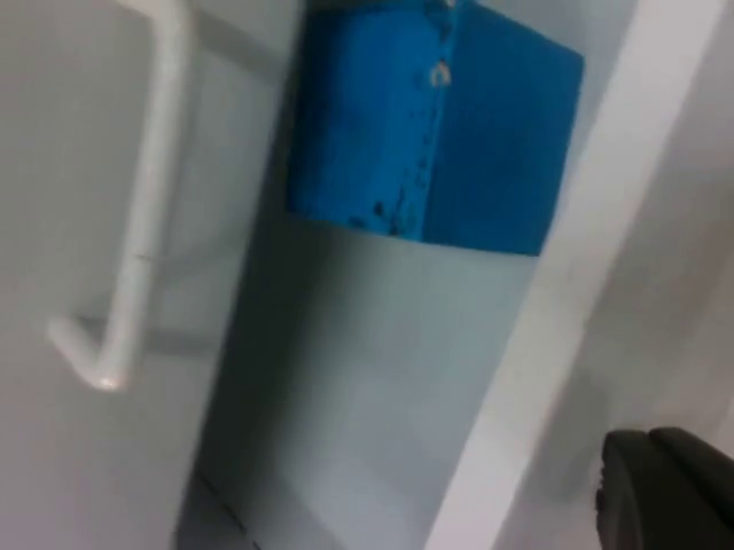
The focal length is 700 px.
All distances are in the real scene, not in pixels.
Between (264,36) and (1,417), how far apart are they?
94 millimetres

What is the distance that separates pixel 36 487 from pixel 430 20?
0.135 metres

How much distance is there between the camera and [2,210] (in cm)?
12.8

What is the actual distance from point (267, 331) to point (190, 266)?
0.128 metres

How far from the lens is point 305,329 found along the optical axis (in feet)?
0.859

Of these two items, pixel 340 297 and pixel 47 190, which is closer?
pixel 47 190

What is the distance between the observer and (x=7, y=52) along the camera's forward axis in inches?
4.66

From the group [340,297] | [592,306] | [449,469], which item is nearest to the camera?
[592,306]

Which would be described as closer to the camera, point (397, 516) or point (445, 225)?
point (445, 225)

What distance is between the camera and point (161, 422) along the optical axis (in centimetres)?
16.7

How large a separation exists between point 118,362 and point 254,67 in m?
0.066

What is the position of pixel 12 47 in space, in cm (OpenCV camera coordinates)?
(-6.0, -4.0, 11.9)

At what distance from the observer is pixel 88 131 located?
5.15 inches

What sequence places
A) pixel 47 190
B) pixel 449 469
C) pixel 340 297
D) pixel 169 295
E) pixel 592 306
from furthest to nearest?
pixel 340 297 → pixel 449 469 → pixel 169 295 → pixel 47 190 → pixel 592 306

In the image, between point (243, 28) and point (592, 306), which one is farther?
point (243, 28)

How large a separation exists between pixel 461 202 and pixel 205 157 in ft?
0.205

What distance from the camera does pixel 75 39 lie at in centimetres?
12.4

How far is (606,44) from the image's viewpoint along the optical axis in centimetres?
19.1

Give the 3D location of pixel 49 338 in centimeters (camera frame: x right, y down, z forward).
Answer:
(-6.4, 1.0, 14.1)

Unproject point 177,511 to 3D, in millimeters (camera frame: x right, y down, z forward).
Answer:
(-50, 58, 183)

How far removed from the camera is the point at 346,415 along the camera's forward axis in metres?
0.242

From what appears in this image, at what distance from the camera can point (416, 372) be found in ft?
0.728

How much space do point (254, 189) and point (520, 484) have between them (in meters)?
0.087
